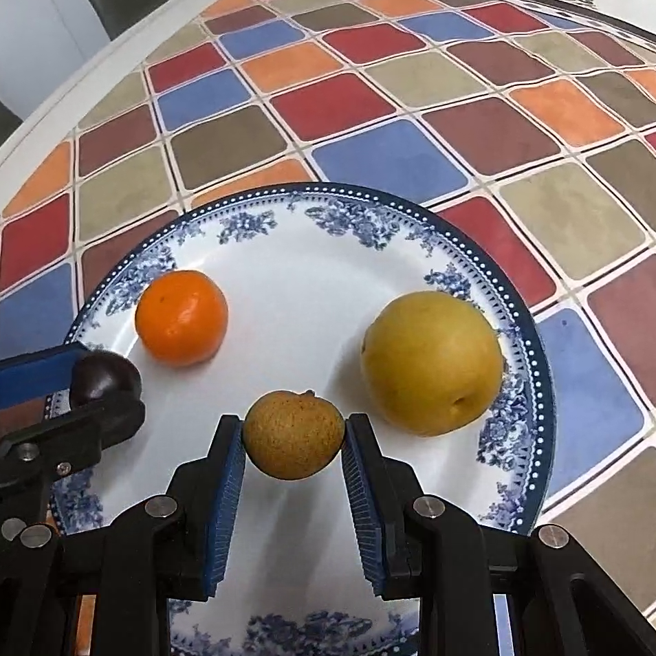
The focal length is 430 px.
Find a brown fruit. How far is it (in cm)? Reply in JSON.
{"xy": [294, 435], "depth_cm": 10.7}
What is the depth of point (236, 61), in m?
0.320
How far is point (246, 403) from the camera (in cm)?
17.1
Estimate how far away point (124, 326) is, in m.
0.195
